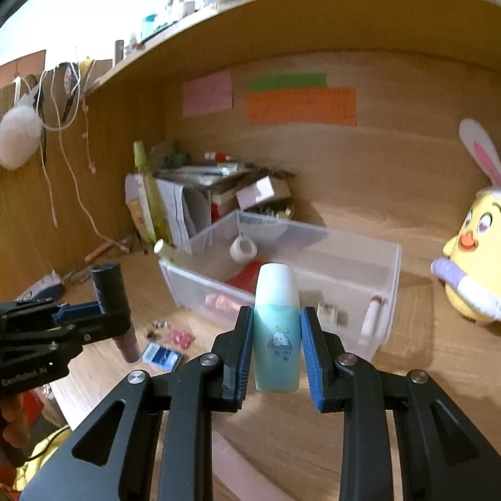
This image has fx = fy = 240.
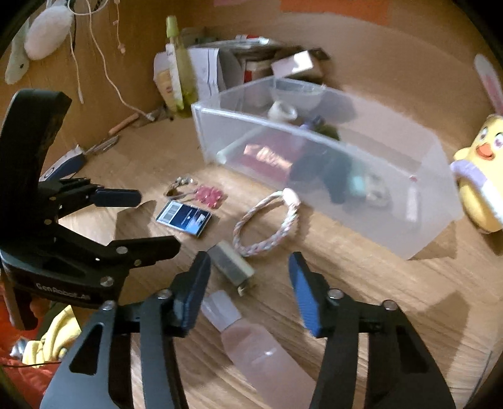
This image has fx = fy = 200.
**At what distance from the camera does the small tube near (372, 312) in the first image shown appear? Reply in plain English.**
The depth is 0.262m.

